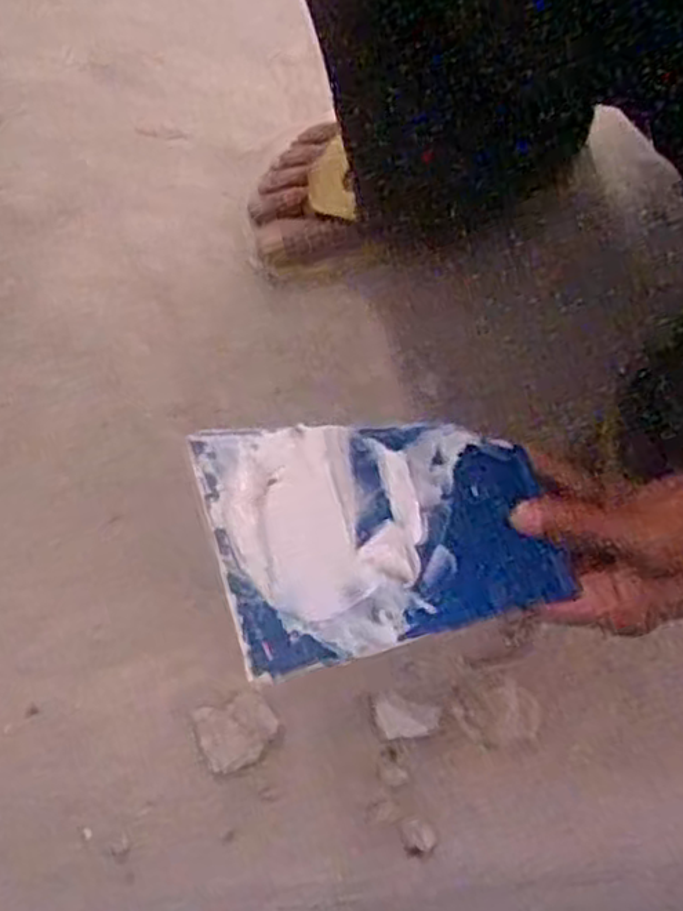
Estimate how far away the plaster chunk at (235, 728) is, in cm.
52.7
